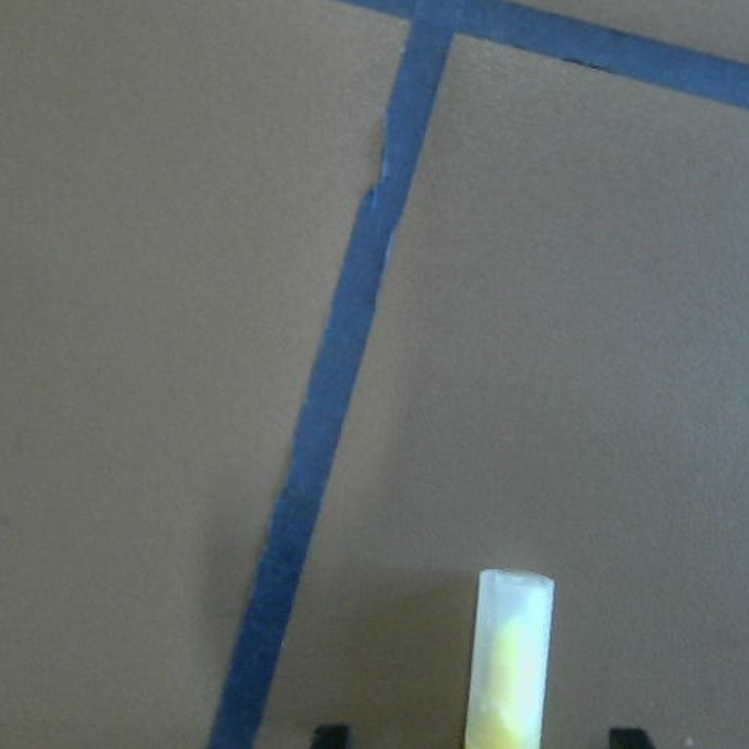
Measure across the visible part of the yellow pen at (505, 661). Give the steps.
Physical size ≈ 1.7 cm
Opposite edges: (470, 658), (548, 665)
Size in the image = √((548 − 470)² + (665 − 658)²) = 78 px
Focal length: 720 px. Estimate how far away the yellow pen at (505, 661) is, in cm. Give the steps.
Distance = focal length × physical size ÷ size in the image = 720 × 1.7 ÷ 78 = 15.7 cm
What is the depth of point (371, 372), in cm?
16.3
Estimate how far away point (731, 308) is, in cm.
16.4
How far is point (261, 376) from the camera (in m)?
0.163
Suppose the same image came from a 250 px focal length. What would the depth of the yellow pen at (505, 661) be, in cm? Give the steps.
Distance = focal length × physical size ÷ size in the image = 250 × 1.7 ÷ 78 = 5.4 cm
